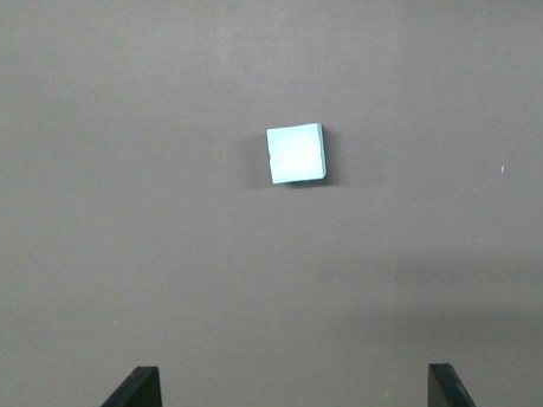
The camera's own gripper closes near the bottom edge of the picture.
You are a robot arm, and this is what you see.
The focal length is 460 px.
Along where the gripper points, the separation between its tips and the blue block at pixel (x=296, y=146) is 36.9 centimetres.
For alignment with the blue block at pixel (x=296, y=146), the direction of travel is left.
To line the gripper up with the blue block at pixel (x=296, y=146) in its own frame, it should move 2.3 centimetres left and 11.6 centimetres up.
